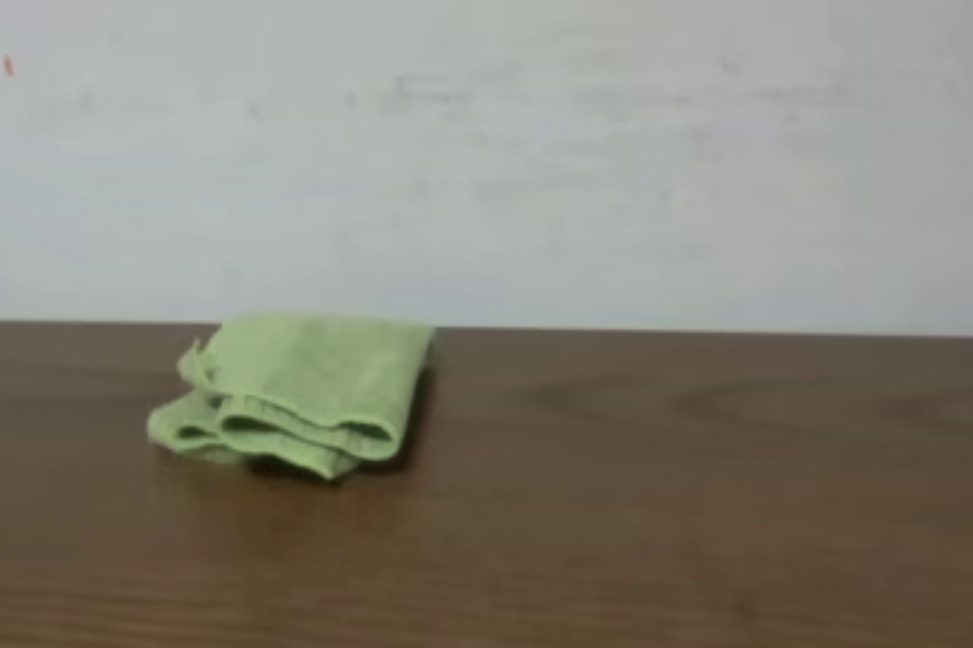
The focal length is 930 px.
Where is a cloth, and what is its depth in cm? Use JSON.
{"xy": [300, 379], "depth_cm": 47.8}
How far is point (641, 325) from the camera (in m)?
0.642
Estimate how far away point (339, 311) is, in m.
0.674
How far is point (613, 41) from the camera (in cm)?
56.2
